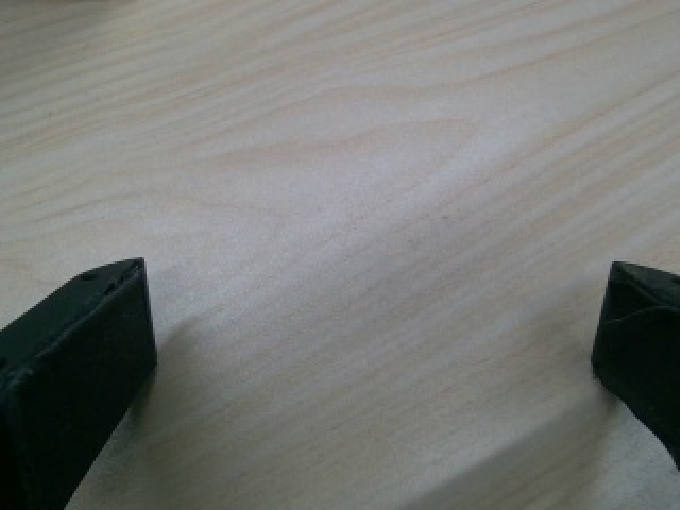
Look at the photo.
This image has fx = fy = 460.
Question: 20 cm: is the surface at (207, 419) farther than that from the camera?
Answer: Nope

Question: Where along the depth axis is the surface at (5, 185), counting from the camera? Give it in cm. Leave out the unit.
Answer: 11.3

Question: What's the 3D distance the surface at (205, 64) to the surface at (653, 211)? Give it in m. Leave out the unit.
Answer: 0.126

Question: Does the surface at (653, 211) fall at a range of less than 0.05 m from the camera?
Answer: Nope

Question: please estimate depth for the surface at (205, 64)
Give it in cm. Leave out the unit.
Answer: 13.3

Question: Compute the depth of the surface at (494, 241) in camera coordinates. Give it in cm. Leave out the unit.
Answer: 10.8

